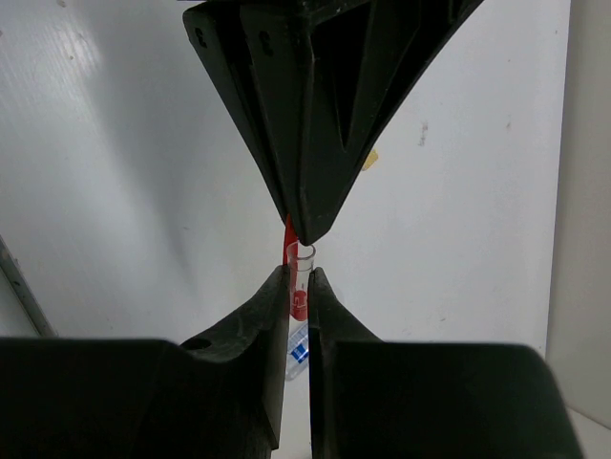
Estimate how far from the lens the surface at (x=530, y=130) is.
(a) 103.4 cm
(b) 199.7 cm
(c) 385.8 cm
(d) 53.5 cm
d
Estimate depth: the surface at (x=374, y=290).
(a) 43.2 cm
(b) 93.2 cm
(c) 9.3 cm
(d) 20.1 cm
a
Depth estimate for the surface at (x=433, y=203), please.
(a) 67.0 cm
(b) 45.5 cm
b
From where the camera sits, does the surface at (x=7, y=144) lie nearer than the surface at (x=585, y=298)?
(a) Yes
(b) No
a
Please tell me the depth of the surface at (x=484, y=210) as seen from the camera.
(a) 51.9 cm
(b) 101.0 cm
a
